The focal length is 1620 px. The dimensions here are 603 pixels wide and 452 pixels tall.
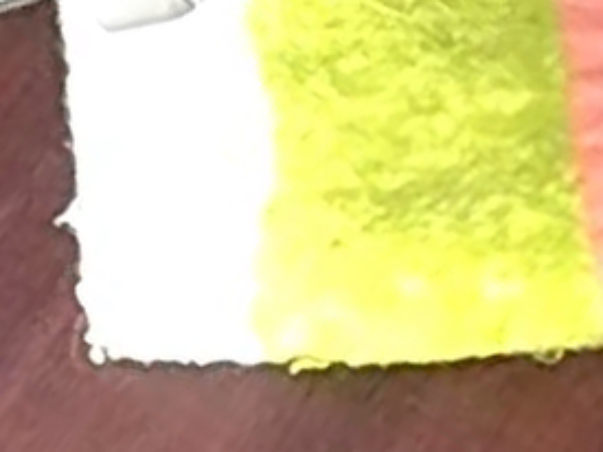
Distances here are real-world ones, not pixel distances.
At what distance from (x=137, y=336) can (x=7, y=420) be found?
1.36 inches

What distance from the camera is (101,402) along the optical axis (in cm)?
35.3

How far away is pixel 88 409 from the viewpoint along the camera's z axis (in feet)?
1.156

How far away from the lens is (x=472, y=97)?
1.178ft

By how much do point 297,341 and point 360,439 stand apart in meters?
0.027

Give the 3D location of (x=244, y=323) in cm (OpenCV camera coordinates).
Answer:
(-1.2, 2.1, 34.5)

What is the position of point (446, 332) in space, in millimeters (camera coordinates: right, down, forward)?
(30, 22, 337)

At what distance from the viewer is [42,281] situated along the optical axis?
0.364m

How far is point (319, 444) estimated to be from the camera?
34.8 centimetres

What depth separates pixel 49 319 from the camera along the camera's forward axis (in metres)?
0.361

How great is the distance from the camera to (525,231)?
334 millimetres

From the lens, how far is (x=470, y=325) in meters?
0.335

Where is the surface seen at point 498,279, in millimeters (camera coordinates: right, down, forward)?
(40, 11, 332)

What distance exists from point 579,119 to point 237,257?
0.080 m

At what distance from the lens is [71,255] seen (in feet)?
1.193
